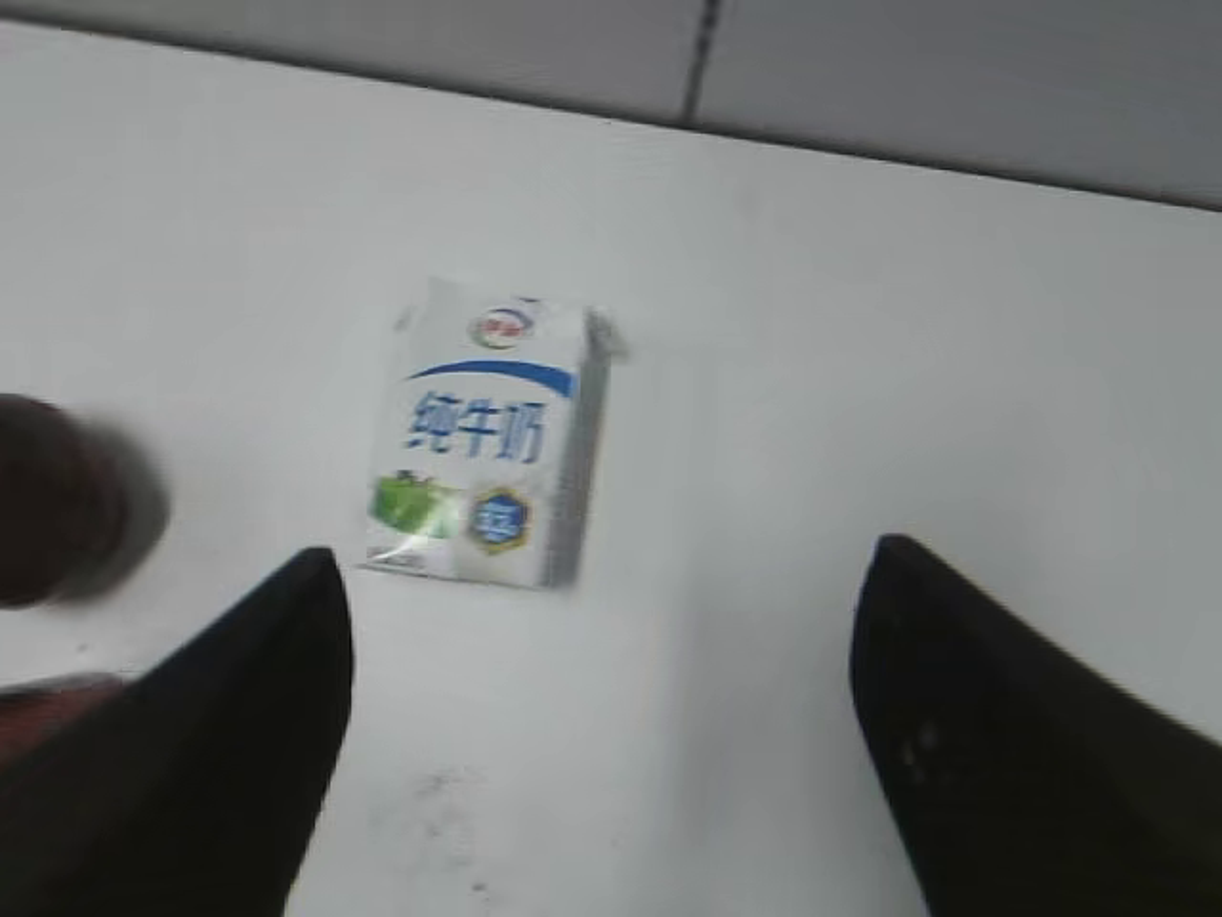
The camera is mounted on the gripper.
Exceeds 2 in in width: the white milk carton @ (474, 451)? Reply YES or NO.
YES
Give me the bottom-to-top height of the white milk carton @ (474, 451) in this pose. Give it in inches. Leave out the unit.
1.7
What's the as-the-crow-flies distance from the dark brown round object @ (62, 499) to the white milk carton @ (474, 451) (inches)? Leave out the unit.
5.3
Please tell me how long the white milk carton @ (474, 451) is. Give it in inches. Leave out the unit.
4.0
